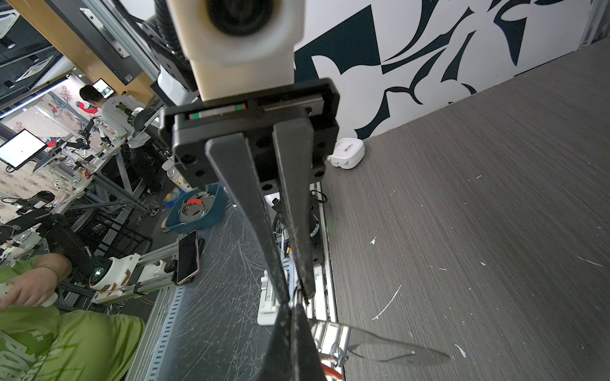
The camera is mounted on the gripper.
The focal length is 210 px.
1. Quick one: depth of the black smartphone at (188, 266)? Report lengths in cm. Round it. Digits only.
66
